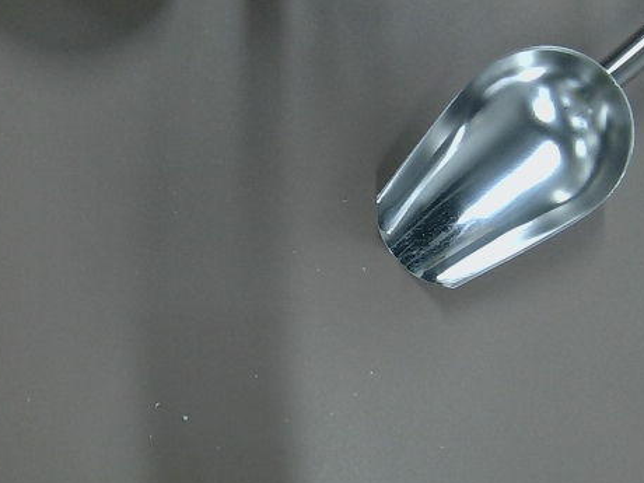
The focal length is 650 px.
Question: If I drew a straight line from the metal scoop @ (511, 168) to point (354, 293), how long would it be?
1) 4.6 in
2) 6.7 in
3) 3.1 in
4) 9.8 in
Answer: 1

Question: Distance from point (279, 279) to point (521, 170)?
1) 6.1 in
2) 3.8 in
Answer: 1

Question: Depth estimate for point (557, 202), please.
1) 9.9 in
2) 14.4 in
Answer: 2

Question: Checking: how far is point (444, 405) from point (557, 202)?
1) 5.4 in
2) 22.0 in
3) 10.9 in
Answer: 1

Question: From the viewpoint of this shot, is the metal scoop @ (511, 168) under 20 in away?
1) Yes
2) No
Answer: 1

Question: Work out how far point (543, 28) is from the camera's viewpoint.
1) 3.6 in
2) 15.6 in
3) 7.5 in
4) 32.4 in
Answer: 2

